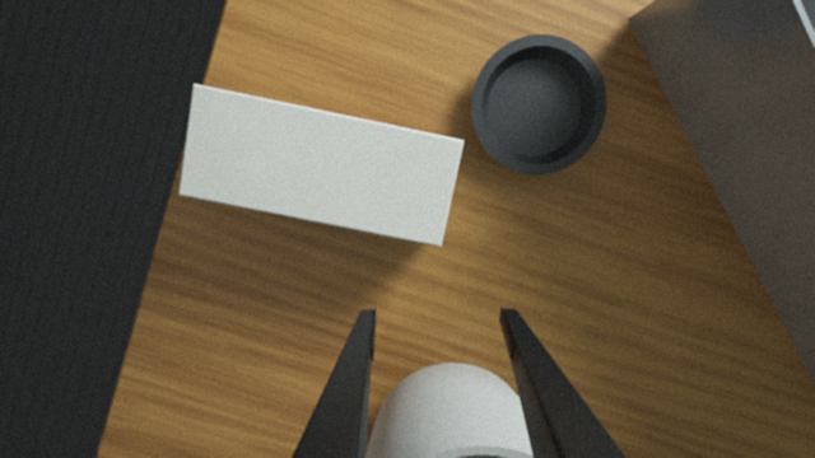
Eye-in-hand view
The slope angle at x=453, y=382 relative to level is 85 degrees.
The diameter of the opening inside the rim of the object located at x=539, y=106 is 0.054 metres.
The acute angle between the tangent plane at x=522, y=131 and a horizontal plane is 0 degrees.
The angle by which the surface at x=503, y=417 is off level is 88 degrees.
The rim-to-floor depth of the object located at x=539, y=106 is 0.007 metres.
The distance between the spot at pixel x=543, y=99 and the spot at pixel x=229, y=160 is 0.144 metres.
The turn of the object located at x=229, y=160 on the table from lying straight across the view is 11 degrees.
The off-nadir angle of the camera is 8 degrees.
